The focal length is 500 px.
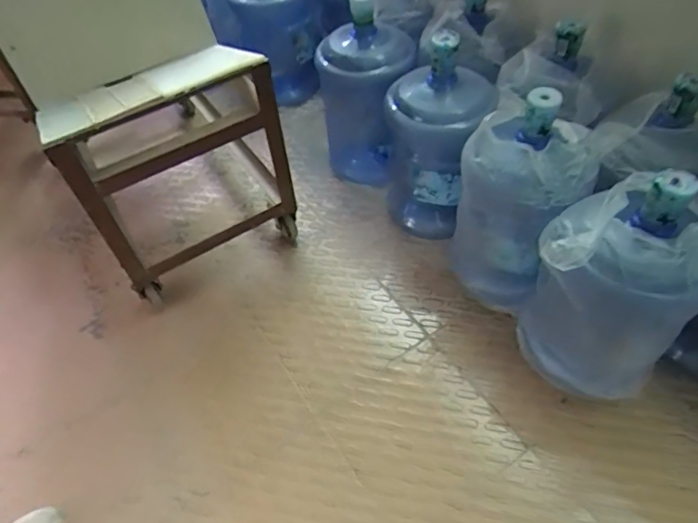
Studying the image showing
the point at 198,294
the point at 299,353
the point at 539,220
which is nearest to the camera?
the point at 539,220

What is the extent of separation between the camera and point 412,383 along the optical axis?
3.592 ft

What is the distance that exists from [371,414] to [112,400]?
59.2 centimetres

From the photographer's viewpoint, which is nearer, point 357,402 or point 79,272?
point 357,402

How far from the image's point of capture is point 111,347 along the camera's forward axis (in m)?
1.232

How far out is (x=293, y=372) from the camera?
1139mm

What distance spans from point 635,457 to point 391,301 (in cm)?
59.7

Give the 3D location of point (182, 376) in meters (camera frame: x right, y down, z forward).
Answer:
(-0.378, 0.260, 1.141)

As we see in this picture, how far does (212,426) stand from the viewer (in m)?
1.062

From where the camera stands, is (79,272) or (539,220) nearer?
(539,220)

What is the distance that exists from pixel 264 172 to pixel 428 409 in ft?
2.364

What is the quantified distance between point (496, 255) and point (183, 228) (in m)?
0.886

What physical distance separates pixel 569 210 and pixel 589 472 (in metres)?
0.508

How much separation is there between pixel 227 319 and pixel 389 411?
454 millimetres

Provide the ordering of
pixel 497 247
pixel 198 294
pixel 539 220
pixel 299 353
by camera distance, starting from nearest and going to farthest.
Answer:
1. pixel 539 220
2. pixel 497 247
3. pixel 299 353
4. pixel 198 294

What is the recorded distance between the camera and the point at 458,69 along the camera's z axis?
3.957 feet

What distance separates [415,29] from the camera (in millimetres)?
1375

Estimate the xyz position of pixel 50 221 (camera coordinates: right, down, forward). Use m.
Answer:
(-0.894, -0.119, 1.511)

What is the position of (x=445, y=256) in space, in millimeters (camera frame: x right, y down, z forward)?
(240, -14, 1259)

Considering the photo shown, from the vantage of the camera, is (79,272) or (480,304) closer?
(480,304)

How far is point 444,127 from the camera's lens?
3.531ft

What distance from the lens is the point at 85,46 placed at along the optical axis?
1.168 m

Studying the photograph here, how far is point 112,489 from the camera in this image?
1029 millimetres
